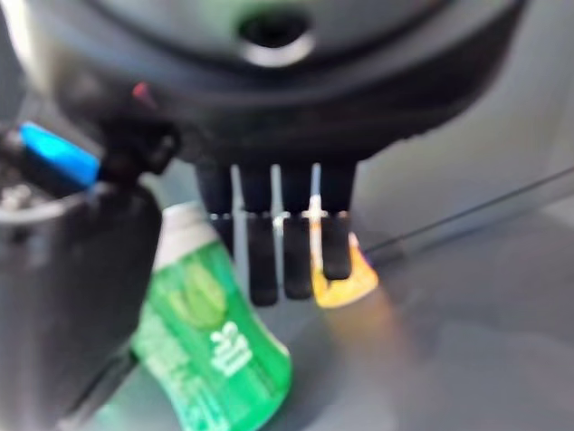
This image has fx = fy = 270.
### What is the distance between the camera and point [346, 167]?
It's roughly 100 mm from the lens.

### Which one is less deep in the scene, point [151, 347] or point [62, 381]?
Point [62, 381] is closer to the camera.

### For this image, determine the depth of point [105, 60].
Approximately 44 mm.

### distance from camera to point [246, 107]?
Depth: 50 mm.

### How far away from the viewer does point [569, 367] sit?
The depth is 67 mm.

